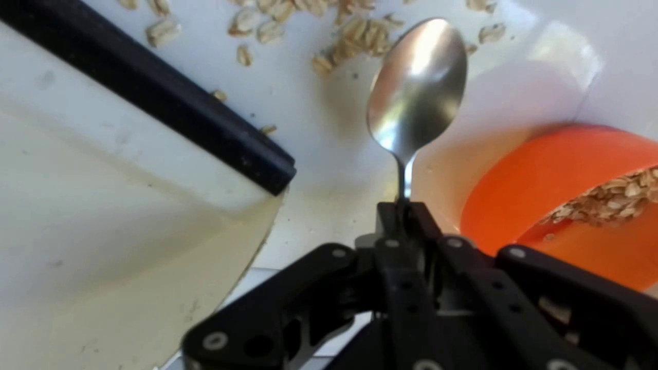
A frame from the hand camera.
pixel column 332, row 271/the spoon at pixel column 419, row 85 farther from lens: spoon at pixel column 419, row 85
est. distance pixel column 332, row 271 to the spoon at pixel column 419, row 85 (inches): 2.9
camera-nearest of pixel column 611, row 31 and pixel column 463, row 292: pixel column 463, row 292
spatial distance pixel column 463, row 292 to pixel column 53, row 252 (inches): 6.9
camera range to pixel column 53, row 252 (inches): 6.7
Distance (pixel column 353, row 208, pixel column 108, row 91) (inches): 4.6
